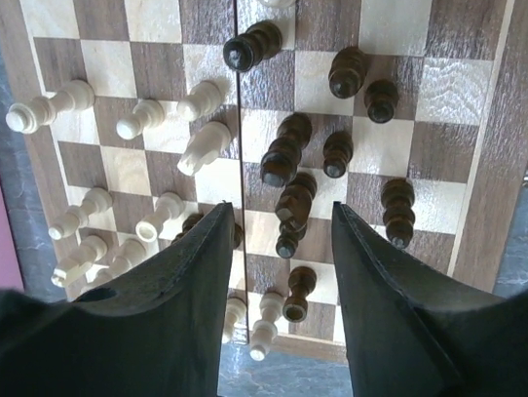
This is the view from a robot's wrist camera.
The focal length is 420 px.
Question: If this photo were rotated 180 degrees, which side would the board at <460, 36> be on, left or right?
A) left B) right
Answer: A)

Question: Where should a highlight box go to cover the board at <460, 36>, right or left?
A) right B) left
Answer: A)

